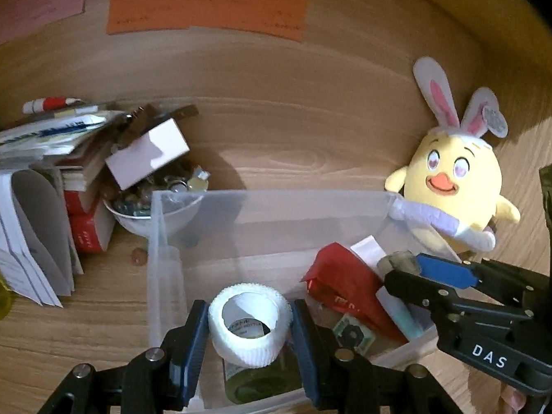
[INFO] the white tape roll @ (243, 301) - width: 4 cm.
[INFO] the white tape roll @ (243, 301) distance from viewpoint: 12 cm.
